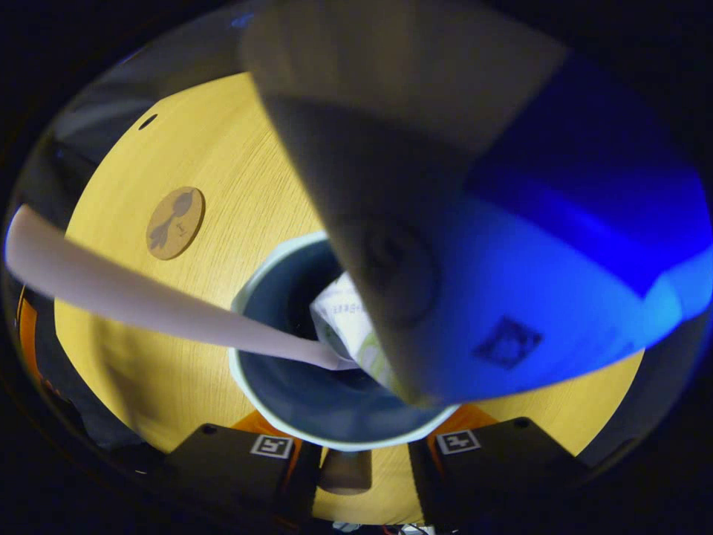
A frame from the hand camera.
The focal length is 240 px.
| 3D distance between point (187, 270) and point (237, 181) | 11 cm. |
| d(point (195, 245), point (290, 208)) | 10 cm. |
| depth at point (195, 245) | 19 cm. |
